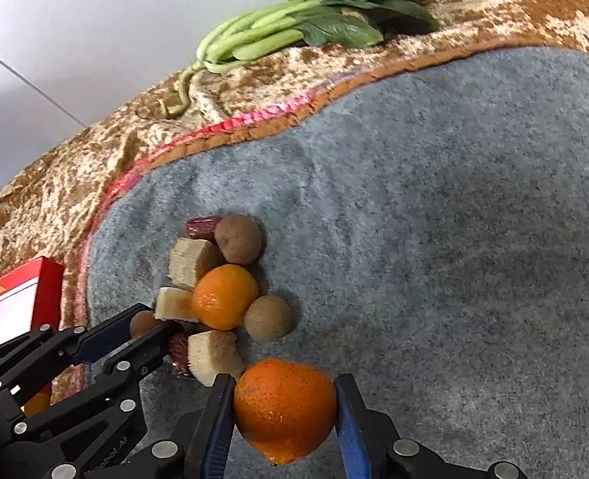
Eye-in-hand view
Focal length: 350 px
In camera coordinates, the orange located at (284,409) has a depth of 3.6 in.
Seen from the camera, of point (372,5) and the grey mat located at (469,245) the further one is point (372,5).
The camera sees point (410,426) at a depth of 4.5 in.
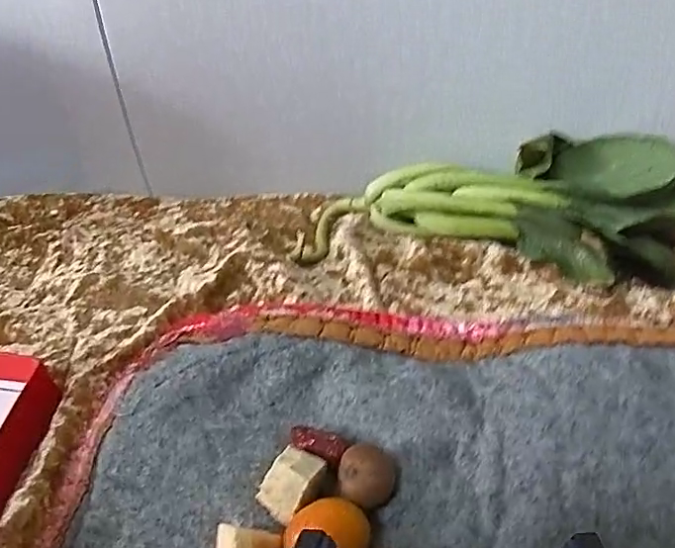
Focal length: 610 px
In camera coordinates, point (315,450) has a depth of 9.9 in.
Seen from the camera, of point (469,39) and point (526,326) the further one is point (469,39).
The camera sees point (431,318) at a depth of 12.4 in.
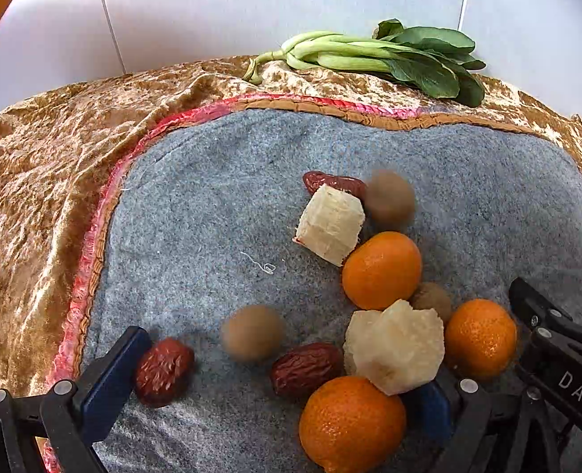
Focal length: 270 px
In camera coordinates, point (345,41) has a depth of 8.4 in.
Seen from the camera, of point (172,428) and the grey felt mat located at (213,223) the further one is the grey felt mat located at (213,223).
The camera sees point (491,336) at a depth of 2.9 in.
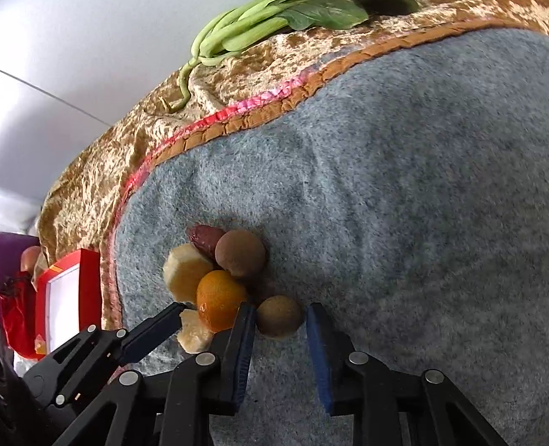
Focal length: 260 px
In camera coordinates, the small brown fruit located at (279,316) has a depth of 4.3 in.
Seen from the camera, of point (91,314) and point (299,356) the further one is point (91,314).
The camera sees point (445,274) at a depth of 3.4 in.
